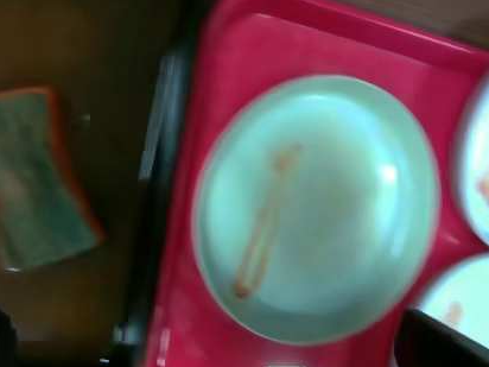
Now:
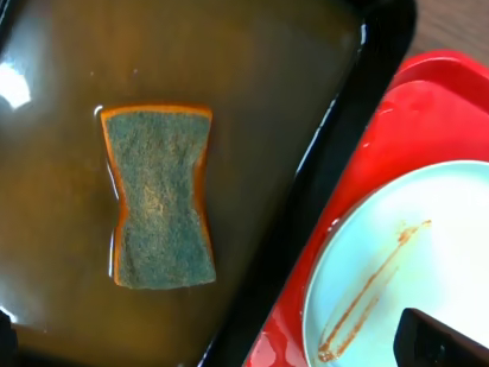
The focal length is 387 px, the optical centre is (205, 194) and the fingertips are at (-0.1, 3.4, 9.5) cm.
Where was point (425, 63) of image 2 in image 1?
out of view
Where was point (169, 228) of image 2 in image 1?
[37, 205]
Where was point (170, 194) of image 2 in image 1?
[29, 173]
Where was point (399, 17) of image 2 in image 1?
out of view
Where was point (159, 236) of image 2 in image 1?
[29, 215]
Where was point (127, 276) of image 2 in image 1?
[11, 258]
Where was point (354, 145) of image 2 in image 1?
[189, 89]
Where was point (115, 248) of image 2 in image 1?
out of view
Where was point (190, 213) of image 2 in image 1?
[56, 186]
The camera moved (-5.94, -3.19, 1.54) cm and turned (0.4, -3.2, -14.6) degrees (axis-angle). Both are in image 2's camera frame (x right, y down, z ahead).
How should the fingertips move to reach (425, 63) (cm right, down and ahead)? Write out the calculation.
Match in image 1: out of view, so can't triangulate
Estimated depth ≈ 21.8 cm
Right of the camera ≈ 12.6 cm
Down from the camera ≈ -7.5 cm
From the fingertips = (right, down, depth) - fingertips = (12.6, -7.5, 21.8) - (-0.1, 3.4, 9.5) = (12.7, -10.9, 12.3) cm
Is that point where the fingertips would close? no
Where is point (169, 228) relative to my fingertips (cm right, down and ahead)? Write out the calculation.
Match in image 1: (37, 205)
Lens distortion: small
Corrected for the turn = (37, 205) rotated by (-0.4, 3.2, 14.6) degrees = (64, 168)
Disparity in x = 64 - 169 = -105 px
Pixels from centre = 64 - 205 = -141 px
Depth = (focal length × move right - pixels from centre × move ahead) / disparity = (387 × (-5.94) - (-141) × 1.54) / (-105) = (-2298.78 - (-217.14)) / (-105) = -2081.64 / (-105) = 19.8 cm
Right of the camera = (x - centre x) × depth / focal length = (169 - 205) × 19.8 / 387 = -1.8 cm
Down from the camera = (y - centre y) × depth / focal length = (228 - 194) × 19.8 / 387 = 1.7 cm
From the fingertips = (right, down, depth) - fingertips = (-1.8, 1.7, 19.8) - (-0.1, 3.4, 9.5) = (-1.7, -1.7, 10.3) cm
Is that point where the fingertips would close? no
